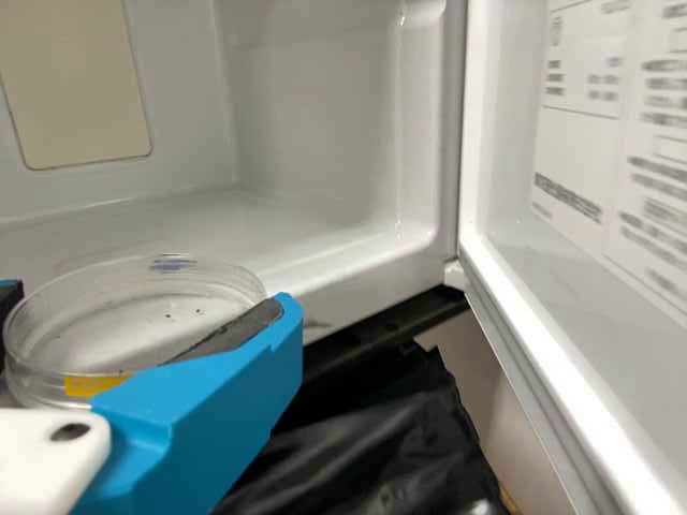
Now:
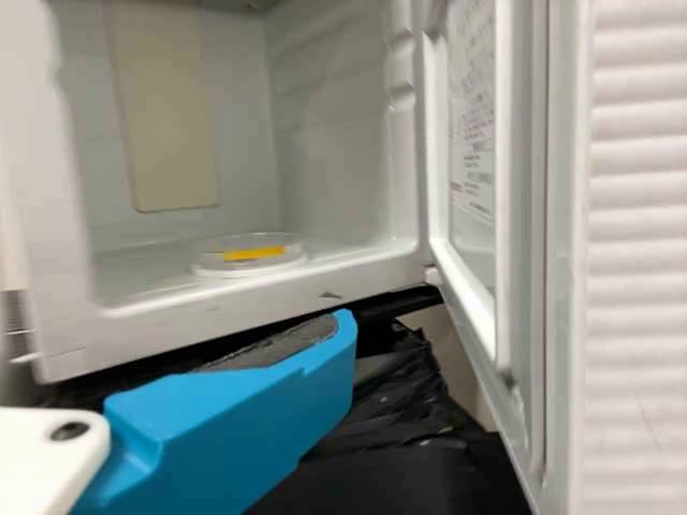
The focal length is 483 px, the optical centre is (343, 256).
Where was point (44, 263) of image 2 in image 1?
out of view
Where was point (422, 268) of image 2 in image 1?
[441, 265]
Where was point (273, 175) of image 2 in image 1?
[224, 112]
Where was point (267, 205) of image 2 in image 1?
[219, 154]
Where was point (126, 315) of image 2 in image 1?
out of view
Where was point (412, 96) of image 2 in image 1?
[440, 1]
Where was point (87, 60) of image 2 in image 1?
out of view
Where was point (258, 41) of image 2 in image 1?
out of view
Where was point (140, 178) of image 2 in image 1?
[26, 120]
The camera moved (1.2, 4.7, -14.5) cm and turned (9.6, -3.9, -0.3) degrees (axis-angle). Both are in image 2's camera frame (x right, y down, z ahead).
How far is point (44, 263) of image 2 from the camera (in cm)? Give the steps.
Match in image 1: out of view, so can't triangulate
Depth by eye: about 26.5 cm
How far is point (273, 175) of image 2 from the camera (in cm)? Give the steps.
Match in image 1: (224, 112)
Lens distortion: small
Without the rotation = (224, 112) rotated by (-9.6, 3.9, 0.3) degrees = (262, 198)
Parallax in y = 198 - 175 = 23 px
Pixels from centre = 198 - 256 = -58 px
Depth = (focal length * move down - pixels from centre * move ahead) / parallax = (483 * 4.7 - (-58) * (-14.5)) / 23 = (2270.1 - 841) / 23 = 1429.1 / 23 = 62.1 cm
